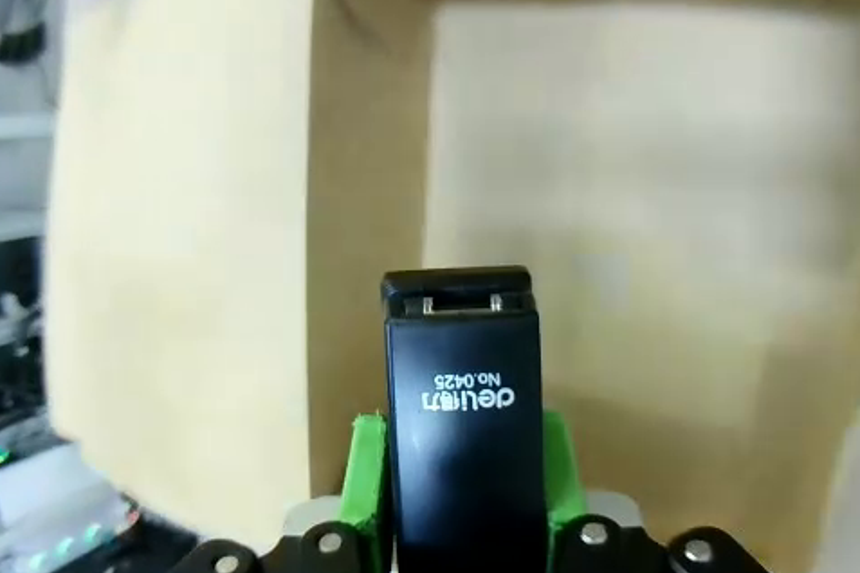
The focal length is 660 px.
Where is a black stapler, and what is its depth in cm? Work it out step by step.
Position in the image: (460, 373)
Opposite edges: (391, 481), (544, 475)
Apparent size = sqrt((544 - 391)^2 + (481 - 475)^2) = 153 px
Actual size: about 2.7 cm
Distance from the camera = focal length * actual size / apparent size = 660 * 2.7 / 153 = 11.6 cm
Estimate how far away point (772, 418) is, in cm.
23.9
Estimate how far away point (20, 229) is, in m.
1.585
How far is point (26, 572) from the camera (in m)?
1.612
